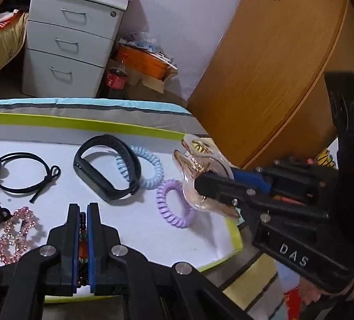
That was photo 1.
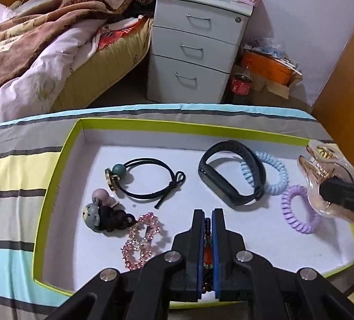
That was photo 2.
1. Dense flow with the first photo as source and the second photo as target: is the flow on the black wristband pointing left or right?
Right.
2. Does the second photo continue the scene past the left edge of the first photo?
Yes.
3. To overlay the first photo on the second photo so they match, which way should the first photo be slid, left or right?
Right.
